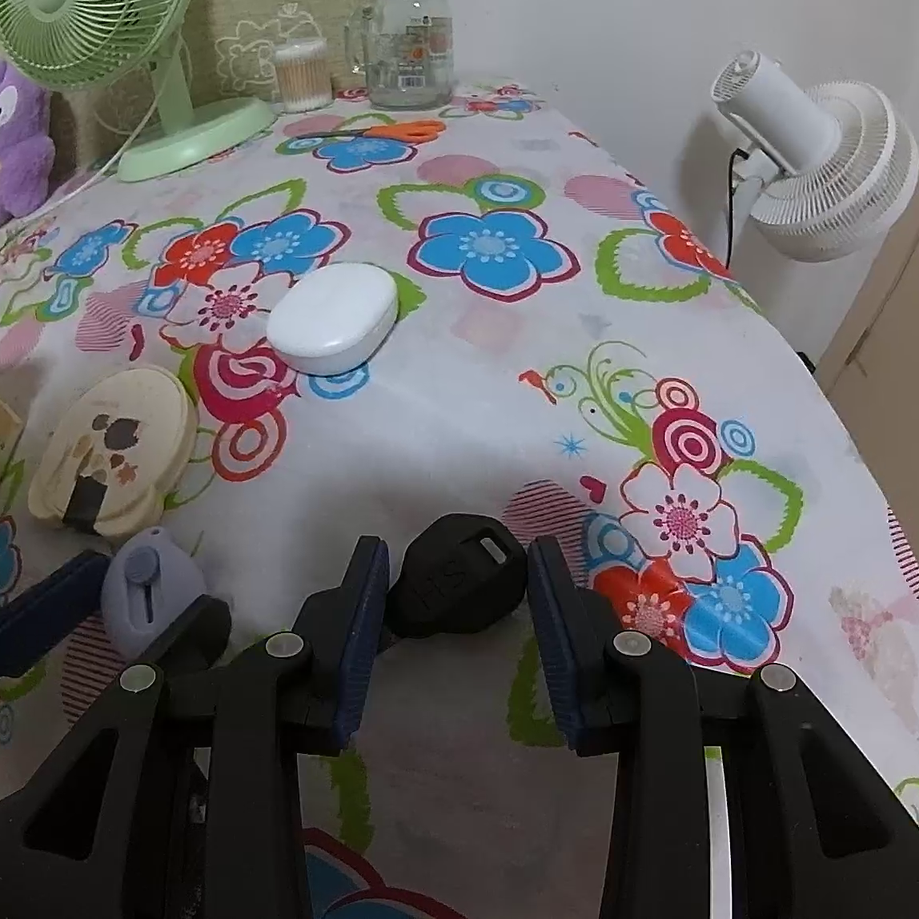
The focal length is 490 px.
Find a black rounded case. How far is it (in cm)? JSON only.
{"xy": [460, 587], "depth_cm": 11.5}
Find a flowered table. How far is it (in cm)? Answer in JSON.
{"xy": [460, 431], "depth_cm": 16.4}
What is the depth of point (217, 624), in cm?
11.5
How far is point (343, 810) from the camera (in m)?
0.093
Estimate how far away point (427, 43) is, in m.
0.340
